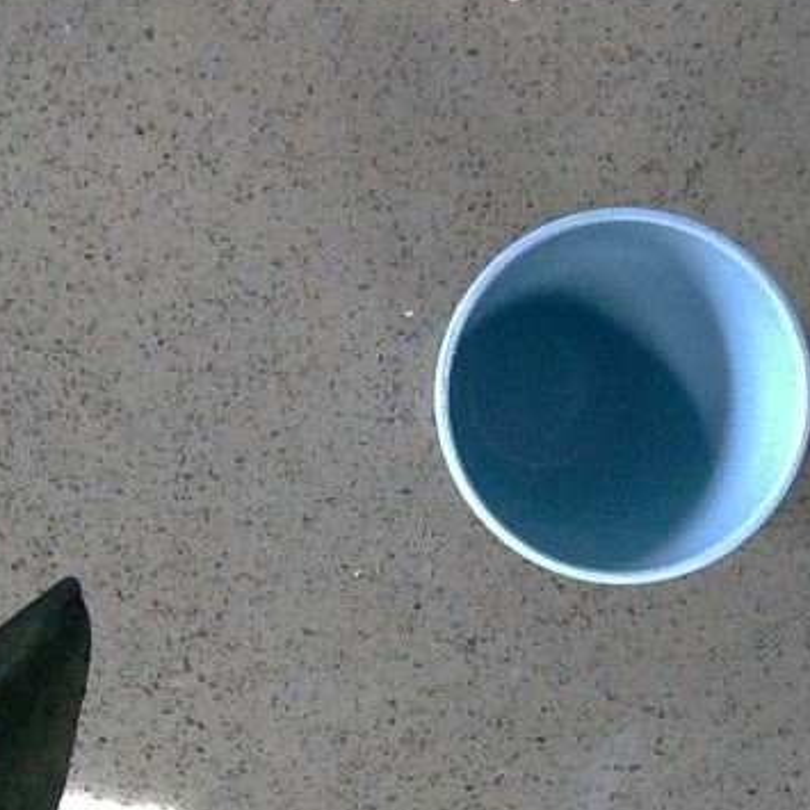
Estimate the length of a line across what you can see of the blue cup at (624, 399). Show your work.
Real span ≈ 7.8 cm
Edge pixels: (624, 208), (624, 582)
Apparent span = 582 - 208 = 374 px
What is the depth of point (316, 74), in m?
0.298
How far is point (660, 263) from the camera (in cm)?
21.0
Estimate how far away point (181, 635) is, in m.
0.298
